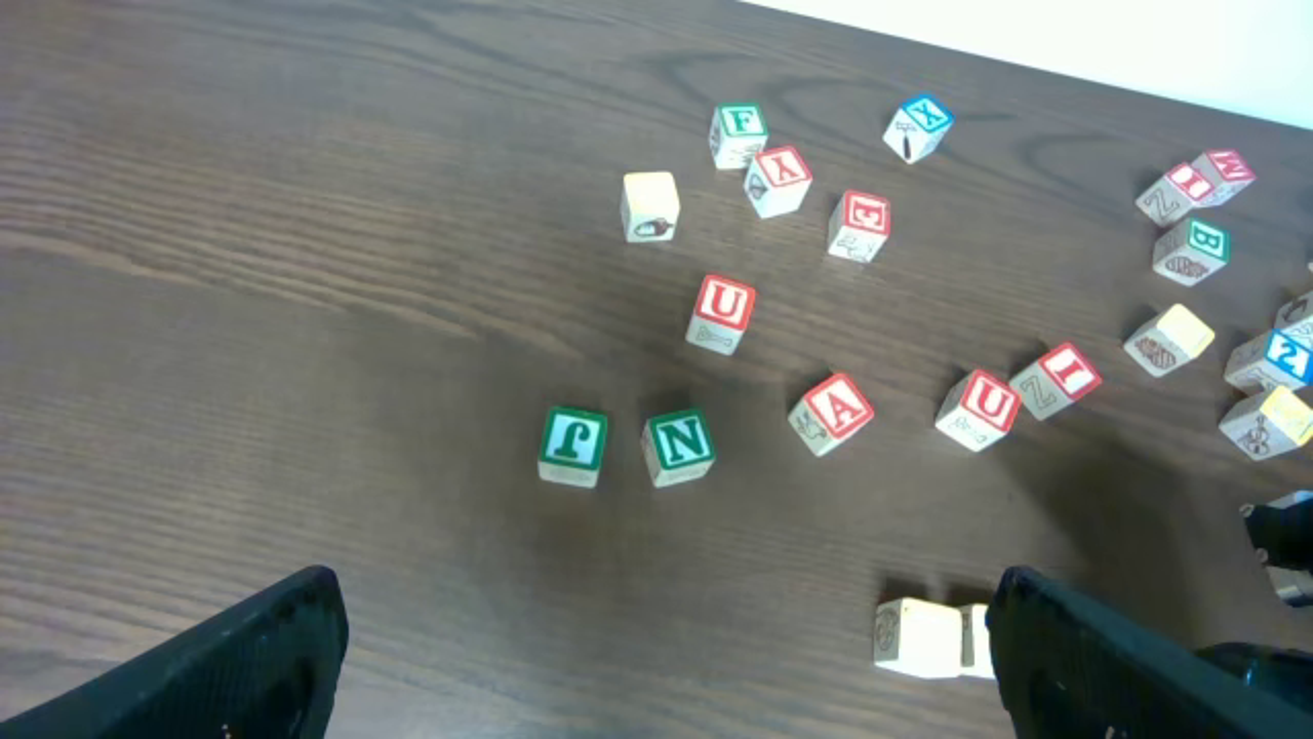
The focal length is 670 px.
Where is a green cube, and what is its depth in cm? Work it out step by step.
Pixel: (571, 450)
Opposite edges: (565, 484), (579, 411)
Size in the image = sqrt((579 - 565)^2 + (484 - 411)^2) = 74 px
True size ≈ 3.8 cm
Distance = focal length * true size / size in the image = 670 * 3.8 / 74 = 34.4 cm
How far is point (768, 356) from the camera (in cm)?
40.0
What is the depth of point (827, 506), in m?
0.36
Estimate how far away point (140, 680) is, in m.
0.06
